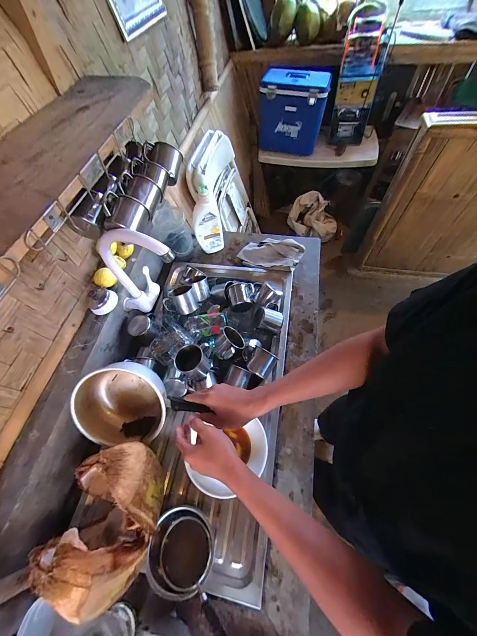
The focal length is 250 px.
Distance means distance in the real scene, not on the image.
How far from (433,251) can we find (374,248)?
0.343m

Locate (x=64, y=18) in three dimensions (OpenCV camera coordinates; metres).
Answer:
(-0.402, -0.691, 0.574)

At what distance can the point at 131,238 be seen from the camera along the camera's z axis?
0.442m

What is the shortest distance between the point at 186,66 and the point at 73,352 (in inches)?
50.41

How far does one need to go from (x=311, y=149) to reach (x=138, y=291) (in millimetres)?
1584

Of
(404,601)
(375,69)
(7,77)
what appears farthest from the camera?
(375,69)

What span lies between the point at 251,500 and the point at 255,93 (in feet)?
6.360

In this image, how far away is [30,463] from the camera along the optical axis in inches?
19.02

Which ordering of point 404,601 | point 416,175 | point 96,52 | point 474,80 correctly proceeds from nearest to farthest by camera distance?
point 404,601 → point 96,52 → point 416,175 → point 474,80

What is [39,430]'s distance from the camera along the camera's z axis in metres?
0.515

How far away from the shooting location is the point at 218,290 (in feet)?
2.424

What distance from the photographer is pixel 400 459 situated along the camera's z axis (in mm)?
435

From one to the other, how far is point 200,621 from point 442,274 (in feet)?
6.674

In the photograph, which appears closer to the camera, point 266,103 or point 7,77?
point 7,77

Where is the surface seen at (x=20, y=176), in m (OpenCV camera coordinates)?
(-0.345, -0.223, 0.392)

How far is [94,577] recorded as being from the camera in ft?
1.156

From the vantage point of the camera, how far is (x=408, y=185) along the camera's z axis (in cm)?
122.6

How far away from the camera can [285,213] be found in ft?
5.997

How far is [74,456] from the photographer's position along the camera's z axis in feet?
1.878

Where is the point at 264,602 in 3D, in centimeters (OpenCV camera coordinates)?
(4.5, 49.7, 43.4)

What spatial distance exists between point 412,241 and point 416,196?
1.057 ft

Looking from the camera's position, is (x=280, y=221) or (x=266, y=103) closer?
(x=266, y=103)
